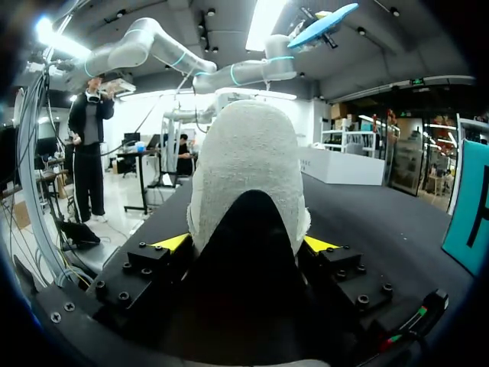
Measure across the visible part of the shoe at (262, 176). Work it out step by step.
Physical span ≈ 6.2 cm
Endpoints: (193, 176), (301, 177)
Apparent span = √((301 - 193)² + (177 - 176)²) = 108 px
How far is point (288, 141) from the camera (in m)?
0.085
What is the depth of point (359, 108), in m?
3.865
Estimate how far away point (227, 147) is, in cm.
8.3
